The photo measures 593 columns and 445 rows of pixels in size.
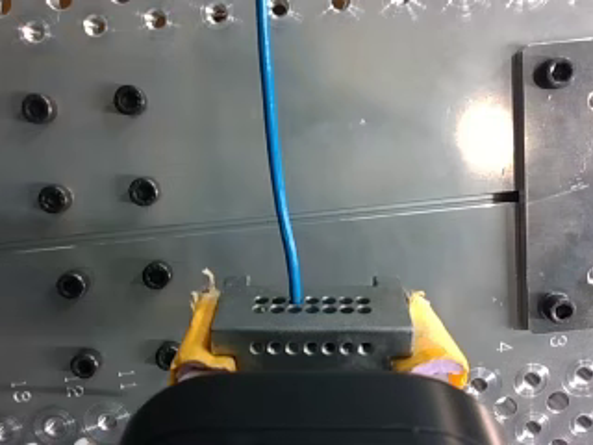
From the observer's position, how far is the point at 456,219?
0.646ft

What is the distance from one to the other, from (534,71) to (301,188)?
0.283 ft

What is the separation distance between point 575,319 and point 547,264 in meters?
0.023

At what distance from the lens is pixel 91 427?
0.209 meters

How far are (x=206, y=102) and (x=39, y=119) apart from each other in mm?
55

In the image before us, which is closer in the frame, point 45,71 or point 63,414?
point 45,71

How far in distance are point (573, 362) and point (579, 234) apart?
0.050 meters

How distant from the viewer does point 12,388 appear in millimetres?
206

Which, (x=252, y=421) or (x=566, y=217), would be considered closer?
(x=252, y=421)

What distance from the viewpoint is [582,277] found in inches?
7.75

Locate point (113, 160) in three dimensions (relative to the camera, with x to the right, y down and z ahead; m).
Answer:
(-0.062, -0.021, 0.192)

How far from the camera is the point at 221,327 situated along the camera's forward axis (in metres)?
0.111

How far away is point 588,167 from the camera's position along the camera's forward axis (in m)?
0.190

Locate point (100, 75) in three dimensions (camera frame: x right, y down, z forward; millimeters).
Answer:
(-65, -49, 188)

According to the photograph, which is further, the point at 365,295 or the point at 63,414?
the point at 63,414

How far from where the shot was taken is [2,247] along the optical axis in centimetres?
19.7

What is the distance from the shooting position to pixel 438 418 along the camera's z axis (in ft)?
0.243

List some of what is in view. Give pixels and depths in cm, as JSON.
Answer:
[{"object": "grey connector", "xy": [310, 312], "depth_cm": 11.7}, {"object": "black plate", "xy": [592, 182], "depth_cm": 19.1}]
